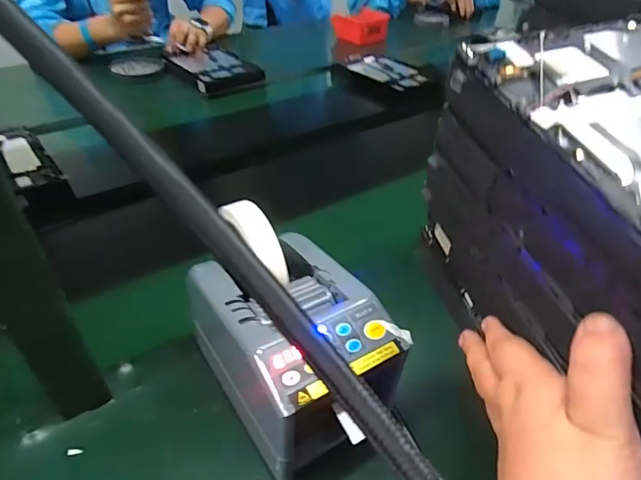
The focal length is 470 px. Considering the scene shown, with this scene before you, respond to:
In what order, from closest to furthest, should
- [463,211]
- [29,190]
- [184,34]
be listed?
[463,211], [29,190], [184,34]

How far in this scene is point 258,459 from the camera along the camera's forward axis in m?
0.388

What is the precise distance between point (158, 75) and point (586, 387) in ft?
3.935

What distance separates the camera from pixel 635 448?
6.26 inches

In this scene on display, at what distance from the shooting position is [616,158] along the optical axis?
179 mm

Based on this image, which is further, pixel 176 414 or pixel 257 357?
pixel 176 414

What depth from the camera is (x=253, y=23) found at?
2.179 m

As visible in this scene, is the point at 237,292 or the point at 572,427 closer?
the point at 572,427

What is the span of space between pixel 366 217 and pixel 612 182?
46.7 cm

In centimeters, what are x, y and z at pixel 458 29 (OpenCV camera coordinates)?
(49.5, -74.6, 168.2)

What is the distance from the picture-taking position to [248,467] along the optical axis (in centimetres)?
38.3

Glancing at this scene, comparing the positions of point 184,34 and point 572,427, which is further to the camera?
point 184,34

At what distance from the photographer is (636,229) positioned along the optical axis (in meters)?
0.153

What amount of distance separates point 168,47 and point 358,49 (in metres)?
0.527

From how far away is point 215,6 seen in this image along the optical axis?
1459 mm

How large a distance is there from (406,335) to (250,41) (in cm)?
174.4

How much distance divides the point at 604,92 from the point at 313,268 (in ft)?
0.798

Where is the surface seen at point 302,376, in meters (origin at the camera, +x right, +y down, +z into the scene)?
(-0.011, 0.092, 0.310)

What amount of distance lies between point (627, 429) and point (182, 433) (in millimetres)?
356

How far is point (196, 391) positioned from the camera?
1.448ft

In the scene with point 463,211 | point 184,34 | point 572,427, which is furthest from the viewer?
point 184,34

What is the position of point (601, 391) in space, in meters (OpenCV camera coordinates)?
(0.104, 0.056, 0.163)

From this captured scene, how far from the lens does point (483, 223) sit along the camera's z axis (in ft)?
0.823
